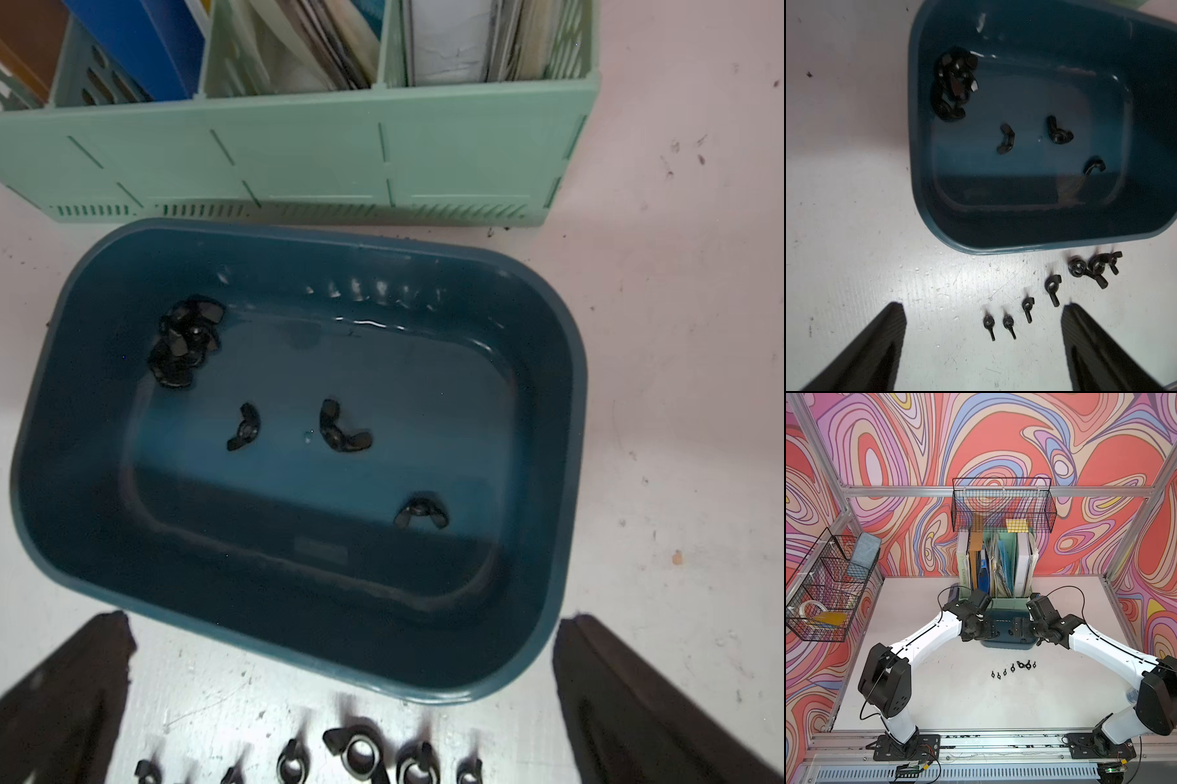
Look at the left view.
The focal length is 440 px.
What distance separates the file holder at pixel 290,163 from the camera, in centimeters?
22.7
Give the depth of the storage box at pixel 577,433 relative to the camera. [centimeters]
16.4
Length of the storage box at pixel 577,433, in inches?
9.7
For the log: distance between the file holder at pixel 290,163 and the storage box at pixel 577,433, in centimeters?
18.2
